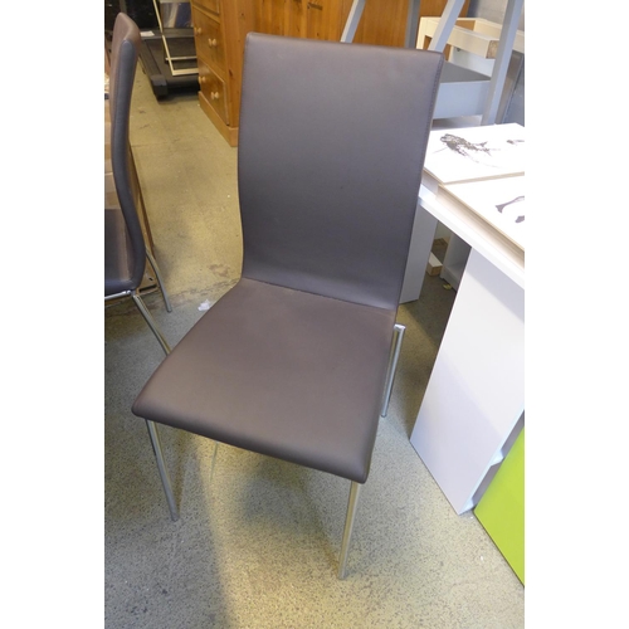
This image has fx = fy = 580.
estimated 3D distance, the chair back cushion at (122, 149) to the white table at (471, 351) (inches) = 32.8
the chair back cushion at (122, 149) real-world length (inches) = 21.9
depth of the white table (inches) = 48.2
